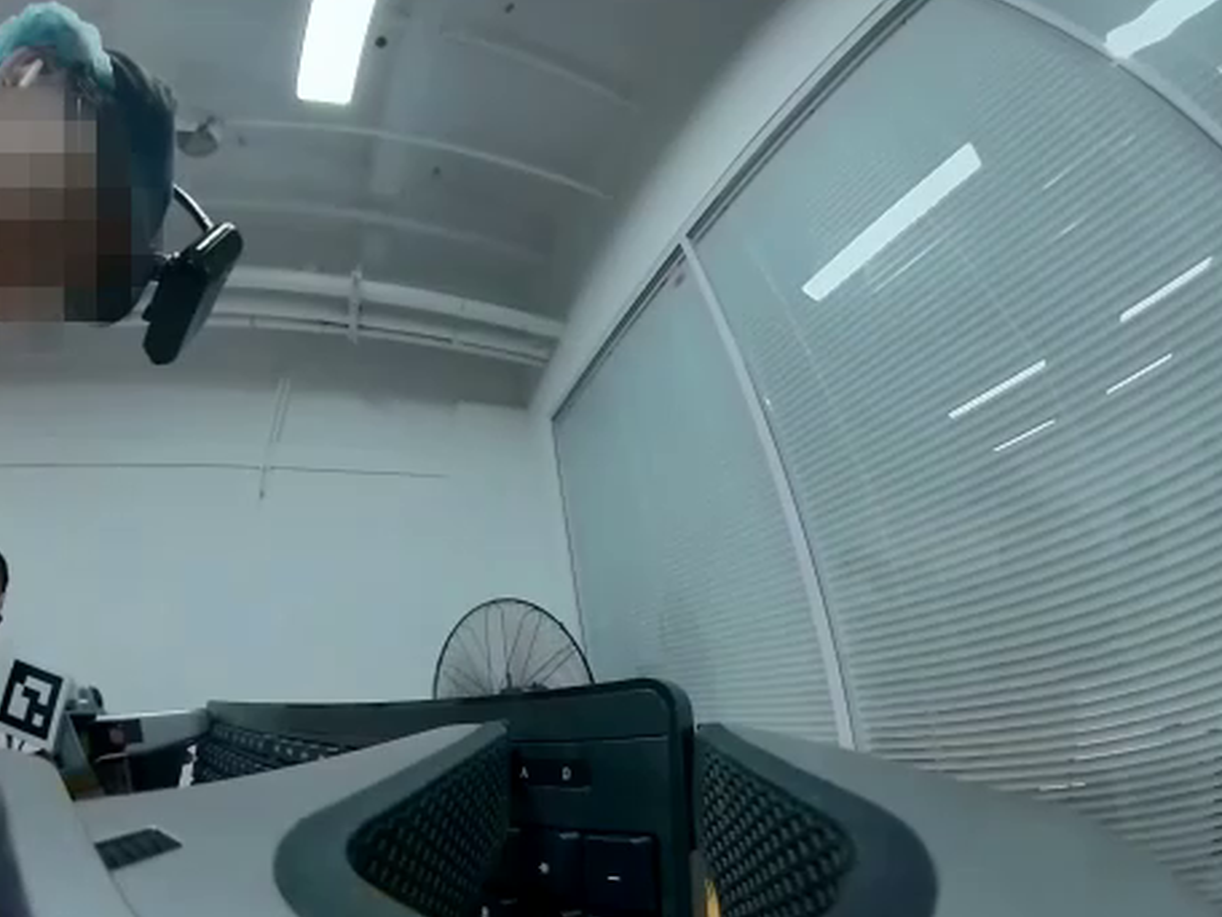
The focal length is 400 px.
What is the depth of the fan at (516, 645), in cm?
138.9
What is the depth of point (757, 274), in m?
0.920
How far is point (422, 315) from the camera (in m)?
1.620
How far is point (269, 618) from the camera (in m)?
1.244
